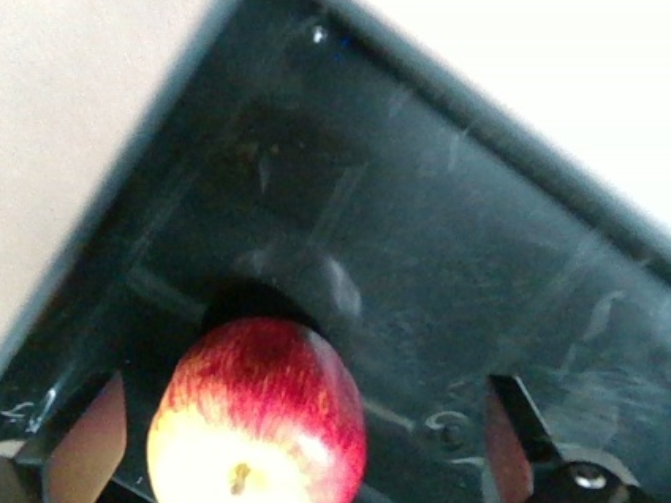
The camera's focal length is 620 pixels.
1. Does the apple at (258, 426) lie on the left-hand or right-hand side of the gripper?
left
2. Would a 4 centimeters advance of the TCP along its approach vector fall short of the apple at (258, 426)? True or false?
false
